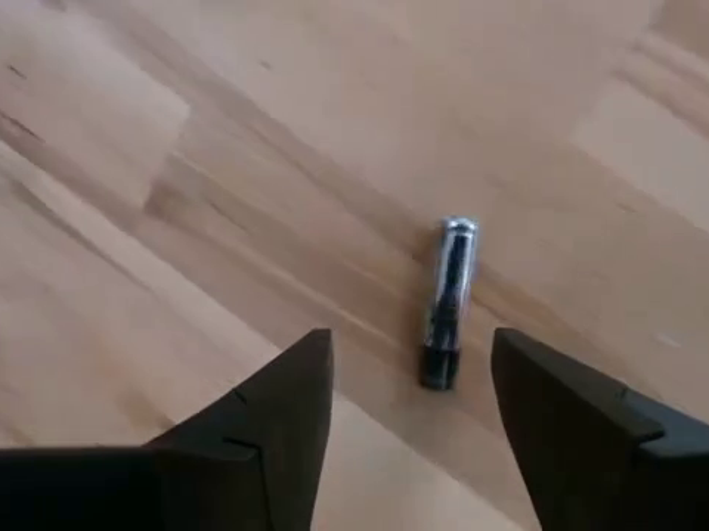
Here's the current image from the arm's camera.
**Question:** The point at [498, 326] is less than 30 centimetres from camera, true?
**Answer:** yes

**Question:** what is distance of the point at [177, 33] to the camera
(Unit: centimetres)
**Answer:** 13.3

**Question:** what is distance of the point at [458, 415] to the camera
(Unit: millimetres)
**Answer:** 129

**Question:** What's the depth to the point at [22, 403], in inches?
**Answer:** 6.7

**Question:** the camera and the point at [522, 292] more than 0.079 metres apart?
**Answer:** yes

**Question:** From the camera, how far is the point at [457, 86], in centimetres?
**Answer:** 11.6

